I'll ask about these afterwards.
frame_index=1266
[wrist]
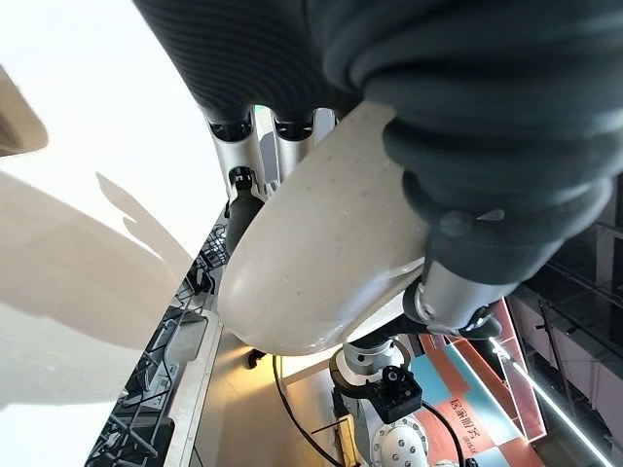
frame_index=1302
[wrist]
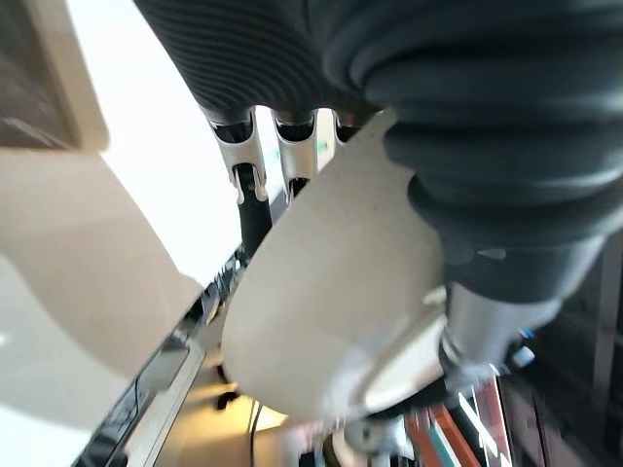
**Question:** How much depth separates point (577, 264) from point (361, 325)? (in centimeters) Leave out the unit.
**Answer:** 3.7

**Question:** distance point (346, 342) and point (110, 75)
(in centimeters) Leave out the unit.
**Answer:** 19.0

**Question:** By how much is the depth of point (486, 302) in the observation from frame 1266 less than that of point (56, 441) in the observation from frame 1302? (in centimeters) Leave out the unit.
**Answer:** 5.0

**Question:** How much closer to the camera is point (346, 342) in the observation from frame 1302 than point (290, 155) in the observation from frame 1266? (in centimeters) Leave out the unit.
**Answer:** 2.4

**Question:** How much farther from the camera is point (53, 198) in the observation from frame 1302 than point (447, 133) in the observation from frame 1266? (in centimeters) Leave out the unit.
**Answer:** 8.0

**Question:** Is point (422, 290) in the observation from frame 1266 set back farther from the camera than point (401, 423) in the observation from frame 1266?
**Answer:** no

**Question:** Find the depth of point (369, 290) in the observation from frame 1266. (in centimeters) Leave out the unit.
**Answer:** 9.2

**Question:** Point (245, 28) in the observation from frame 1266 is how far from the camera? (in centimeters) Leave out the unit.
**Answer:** 6.6

